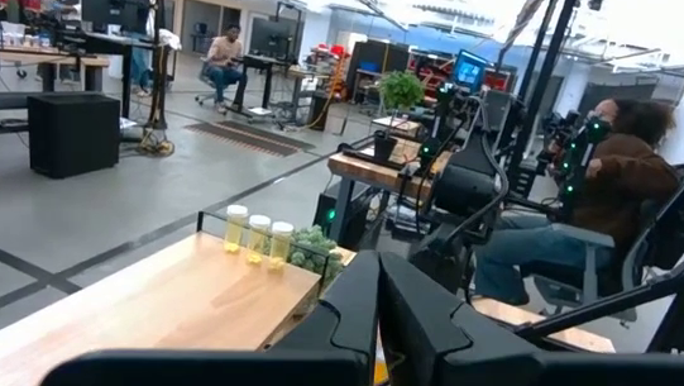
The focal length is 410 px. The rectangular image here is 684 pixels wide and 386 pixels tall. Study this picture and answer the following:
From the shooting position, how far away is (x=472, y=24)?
15.396 feet

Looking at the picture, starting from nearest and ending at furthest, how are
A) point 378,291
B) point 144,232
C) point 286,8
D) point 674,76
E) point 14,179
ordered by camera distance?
point 378,291 < point 144,232 < point 14,179 < point 674,76 < point 286,8

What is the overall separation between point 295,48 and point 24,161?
3.210 metres

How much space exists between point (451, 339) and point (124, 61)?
14.549 feet

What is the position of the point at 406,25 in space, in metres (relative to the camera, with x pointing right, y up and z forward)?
(0.770, 1.991, 4.896)

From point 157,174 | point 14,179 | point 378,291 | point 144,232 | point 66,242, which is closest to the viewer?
point 378,291

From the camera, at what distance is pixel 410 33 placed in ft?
16.224

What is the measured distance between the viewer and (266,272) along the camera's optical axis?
1.745ft

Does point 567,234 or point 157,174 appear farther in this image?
point 157,174

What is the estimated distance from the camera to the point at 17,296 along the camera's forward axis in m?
1.774

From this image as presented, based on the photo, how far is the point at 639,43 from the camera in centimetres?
419.7

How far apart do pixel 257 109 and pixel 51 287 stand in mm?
4200

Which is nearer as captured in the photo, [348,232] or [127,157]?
[348,232]

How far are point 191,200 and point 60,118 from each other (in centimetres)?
101.6

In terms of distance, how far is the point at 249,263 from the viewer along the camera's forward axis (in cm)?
54.4

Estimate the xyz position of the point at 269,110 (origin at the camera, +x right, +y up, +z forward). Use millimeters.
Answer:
(-1002, 1143, 5733)

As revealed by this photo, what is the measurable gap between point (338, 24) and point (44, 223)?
399.5 cm

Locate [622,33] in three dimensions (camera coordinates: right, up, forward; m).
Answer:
(2.935, 1.665, 4.227)

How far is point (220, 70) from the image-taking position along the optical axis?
5.295 meters

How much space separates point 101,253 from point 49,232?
0.375m

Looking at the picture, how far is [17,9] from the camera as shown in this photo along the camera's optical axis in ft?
10.631

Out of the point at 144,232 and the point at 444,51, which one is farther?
the point at 444,51

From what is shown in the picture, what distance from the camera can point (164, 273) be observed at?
482 mm
